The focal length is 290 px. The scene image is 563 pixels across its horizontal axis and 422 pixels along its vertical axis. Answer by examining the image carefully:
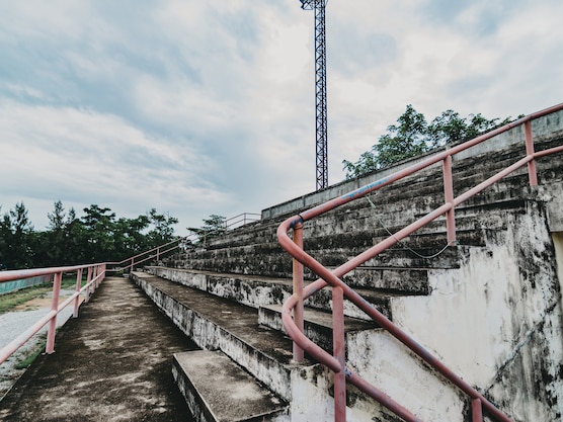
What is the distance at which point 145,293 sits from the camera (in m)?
7.06

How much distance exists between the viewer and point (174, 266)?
10.8m

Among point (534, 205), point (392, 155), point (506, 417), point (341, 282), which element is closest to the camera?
point (341, 282)

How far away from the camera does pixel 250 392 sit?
1.59 metres

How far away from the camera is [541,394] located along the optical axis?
2.33m

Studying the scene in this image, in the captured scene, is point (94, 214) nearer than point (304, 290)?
No

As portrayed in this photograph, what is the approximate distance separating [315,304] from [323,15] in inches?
925

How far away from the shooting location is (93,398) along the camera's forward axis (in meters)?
1.87

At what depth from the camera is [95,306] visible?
5.24 meters

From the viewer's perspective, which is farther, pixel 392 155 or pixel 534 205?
pixel 392 155

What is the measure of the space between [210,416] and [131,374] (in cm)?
126

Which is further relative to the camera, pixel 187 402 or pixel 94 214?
pixel 94 214

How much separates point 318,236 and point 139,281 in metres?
6.78

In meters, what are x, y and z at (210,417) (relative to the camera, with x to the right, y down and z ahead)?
(-0.34, 0.98, 1.38)

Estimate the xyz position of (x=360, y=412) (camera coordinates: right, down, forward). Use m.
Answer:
(0.40, 1.03, 1.52)

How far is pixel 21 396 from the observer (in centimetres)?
184

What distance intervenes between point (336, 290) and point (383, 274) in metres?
0.92

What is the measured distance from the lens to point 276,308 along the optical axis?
2324 mm

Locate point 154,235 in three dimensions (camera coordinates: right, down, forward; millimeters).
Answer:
(-15998, 3076, 36262)

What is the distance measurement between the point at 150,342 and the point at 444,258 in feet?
9.62

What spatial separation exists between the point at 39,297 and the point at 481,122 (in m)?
23.2

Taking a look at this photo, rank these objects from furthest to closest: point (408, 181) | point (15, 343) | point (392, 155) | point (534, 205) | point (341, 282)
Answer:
point (392, 155)
point (408, 181)
point (534, 205)
point (15, 343)
point (341, 282)

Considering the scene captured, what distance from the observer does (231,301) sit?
3653mm
